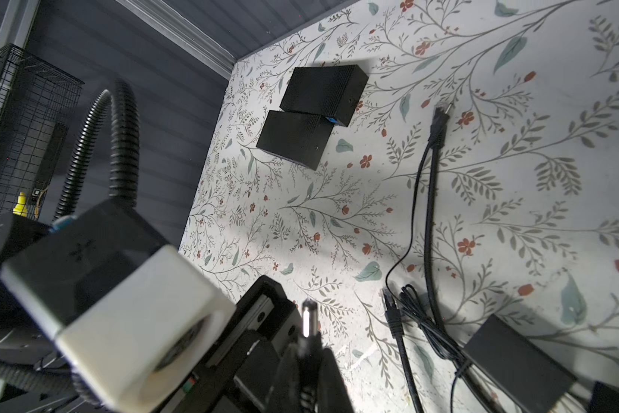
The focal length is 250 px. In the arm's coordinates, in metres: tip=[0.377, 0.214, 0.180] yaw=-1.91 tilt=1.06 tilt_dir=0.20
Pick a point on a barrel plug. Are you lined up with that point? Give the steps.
Barrel plug: pixel (308, 315)
Going straight down, the gripper lands at: (307, 361)
Gap right in the image: about 0.012 m
Gap up in the image: about 0.015 m
Image right, in the arm's axes = (cos(yaw), sin(yaw)) = (cos(-1.91), sin(-1.91)) = (-0.333, -0.943)
Image up, in the arm's axes = (-sin(yaw), cos(yaw)) = (0.943, -0.333)
Move = gap right * image right + gap up * image up = 0.012 * (-0.333, -0.943) + 0.015 * (0.943, -0.333) = (0.010, -0.016) m
Target = tip + move = (0.377, 0.214) + (0.010, -0.016) = (0.387, 0.198) m
Distance to move = sqrt(0.010^2 + (-0.016)^2) = 0.019 m
Lined up (within 0.02 m)? 0.019 < 0.02, so yes
